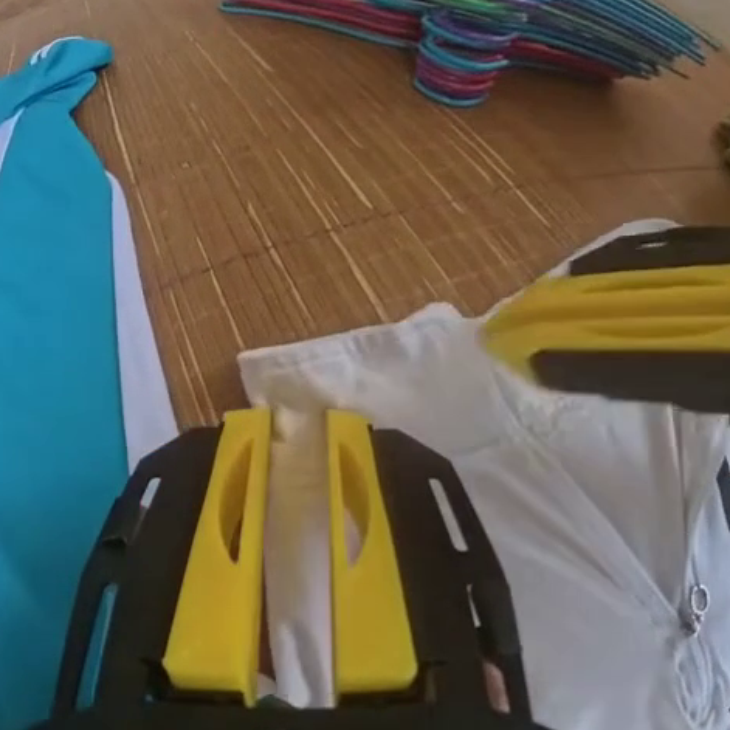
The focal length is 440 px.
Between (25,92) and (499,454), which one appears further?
(25,92)

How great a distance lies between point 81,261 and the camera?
210 millimetres

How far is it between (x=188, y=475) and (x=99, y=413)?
0.385 ft

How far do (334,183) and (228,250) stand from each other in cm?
8.3

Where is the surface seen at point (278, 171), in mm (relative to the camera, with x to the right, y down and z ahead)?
(-53, -125, 264)

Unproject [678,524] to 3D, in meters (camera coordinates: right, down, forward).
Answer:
(0.161, 0.075, 0.183)

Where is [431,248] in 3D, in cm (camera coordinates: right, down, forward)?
(3.9, -6.7, 24.8)

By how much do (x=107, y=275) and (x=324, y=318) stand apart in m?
0.121

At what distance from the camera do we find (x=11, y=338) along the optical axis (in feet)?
0.610

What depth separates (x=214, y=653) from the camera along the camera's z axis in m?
0.056

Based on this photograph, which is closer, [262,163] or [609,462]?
[609,462]

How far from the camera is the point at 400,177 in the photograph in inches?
10.82

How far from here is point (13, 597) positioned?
5.15 inches

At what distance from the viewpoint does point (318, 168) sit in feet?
0.883

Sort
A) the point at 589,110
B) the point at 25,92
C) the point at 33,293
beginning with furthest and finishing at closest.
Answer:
1. the point at 589,110
2. the point at 25,92
3. the point at 33,293

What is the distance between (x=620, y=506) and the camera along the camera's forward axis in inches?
7.31

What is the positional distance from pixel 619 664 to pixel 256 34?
563 mm

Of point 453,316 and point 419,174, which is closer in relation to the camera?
point 453,316

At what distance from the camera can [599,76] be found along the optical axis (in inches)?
16.28

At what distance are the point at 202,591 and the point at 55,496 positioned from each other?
0.141 m

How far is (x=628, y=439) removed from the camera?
0.661 feet

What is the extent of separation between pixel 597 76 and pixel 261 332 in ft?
1.627

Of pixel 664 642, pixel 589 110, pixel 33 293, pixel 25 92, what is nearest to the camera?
pixel 664 642
